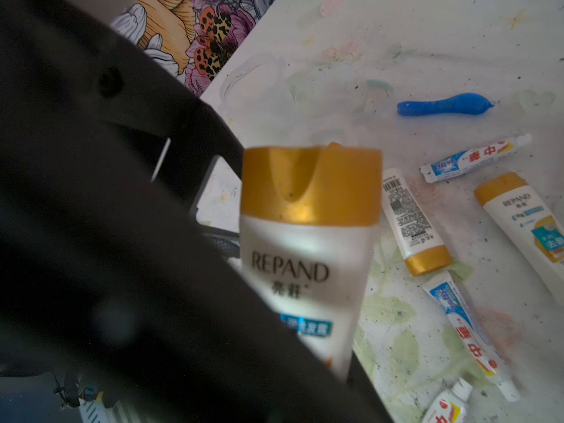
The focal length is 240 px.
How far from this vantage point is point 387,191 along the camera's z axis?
267 millimetres

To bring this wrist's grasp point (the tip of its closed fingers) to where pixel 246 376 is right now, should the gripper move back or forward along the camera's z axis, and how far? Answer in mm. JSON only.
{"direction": "back", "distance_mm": 58}

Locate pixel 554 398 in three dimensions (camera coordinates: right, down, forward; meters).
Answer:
(0.219, 0.140, 0.170)

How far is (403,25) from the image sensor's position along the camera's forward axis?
0.391m

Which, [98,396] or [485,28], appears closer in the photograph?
[485,28]

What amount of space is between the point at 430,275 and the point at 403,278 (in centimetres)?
2.7

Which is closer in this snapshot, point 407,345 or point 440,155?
point 407,345

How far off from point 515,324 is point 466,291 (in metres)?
0.042

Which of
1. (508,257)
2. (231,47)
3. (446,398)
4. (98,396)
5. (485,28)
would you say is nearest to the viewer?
(446,398)

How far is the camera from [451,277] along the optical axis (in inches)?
9.03

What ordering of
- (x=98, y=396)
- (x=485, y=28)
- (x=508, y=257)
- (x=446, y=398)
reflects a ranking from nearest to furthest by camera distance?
(x=446, y=398) < (x=508, y=257) < (x=485, y=28) < (x=98, y=396)

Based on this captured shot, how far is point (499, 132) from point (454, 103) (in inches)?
2.36

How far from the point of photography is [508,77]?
28.5 cm

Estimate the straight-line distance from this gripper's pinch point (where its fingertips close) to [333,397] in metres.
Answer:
0.053

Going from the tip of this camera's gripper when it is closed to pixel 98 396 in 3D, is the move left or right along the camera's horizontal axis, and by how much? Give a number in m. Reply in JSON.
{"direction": "left", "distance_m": 0.271}

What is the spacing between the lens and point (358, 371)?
0.238 ft

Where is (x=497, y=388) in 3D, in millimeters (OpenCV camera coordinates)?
(185, 141, 186)

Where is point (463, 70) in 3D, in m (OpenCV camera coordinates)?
(0.248, -0.178, 0.315)

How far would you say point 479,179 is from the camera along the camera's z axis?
10.00 inches

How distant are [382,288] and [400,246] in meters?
0.048

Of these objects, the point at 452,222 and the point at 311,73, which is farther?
the point at 311,73

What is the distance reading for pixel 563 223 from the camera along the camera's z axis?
0.682 ft

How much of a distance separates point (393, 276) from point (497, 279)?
0.093m

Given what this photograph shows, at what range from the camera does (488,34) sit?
0.321 meters

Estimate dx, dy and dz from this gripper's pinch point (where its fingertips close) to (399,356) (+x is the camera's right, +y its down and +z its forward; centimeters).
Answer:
(11.0, 8.0, 13.0)

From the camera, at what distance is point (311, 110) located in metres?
0.402

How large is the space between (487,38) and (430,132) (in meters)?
0.158
